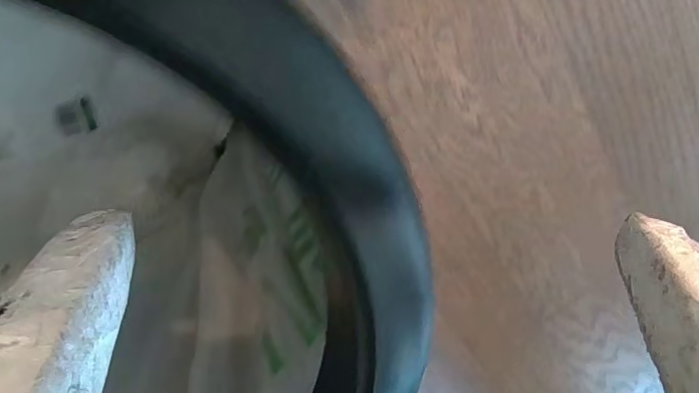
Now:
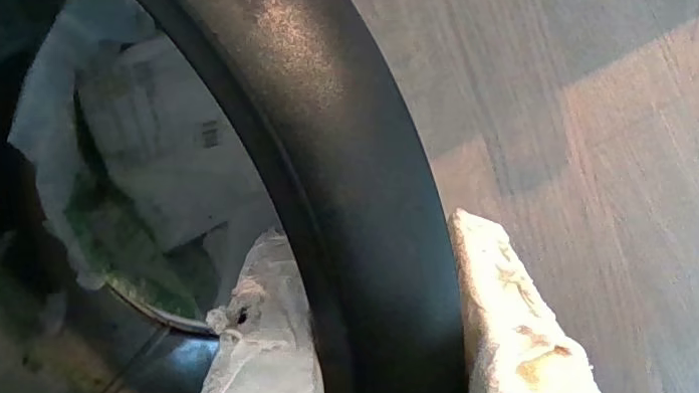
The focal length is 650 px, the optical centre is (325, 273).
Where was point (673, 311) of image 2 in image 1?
out of view
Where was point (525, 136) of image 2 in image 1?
out of view
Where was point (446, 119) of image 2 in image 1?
out of view
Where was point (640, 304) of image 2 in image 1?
out of view
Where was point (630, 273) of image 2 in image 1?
out of view
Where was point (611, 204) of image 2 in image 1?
out of view
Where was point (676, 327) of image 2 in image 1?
out of view
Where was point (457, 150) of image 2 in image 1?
out of view
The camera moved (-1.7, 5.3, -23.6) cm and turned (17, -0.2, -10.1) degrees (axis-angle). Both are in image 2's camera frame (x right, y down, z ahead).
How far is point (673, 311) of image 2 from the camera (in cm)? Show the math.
Same point in image 1: out of view, so can't triangulate
Depth: about 85.0 cm
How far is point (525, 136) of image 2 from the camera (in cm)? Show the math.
Same point in image 1: out of view, so can't triangulate
Depth: about 72.8 cm
